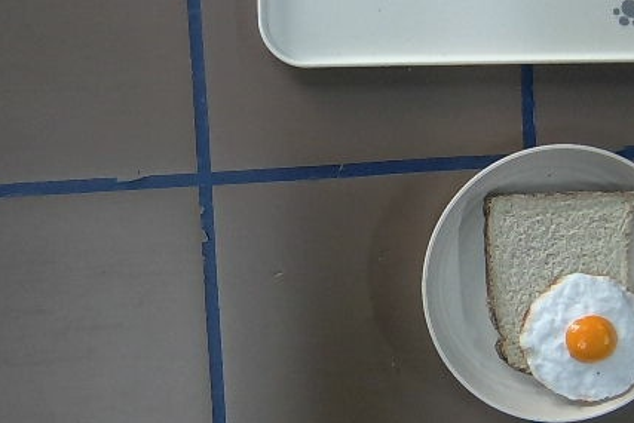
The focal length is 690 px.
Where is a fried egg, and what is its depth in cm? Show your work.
Position in the image: (585, 334)
Endpoints: (584, 275), (584, 399)
Size in pixels = 399 - 275 = 124 px
Actual size ≈ 9.1 cm
Distance = focal length · actual size / size in pixels = 690 · 9.1 / 124 = 50.6 cm
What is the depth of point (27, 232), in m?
0.51
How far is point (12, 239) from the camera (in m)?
0.51
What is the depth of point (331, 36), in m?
0.50
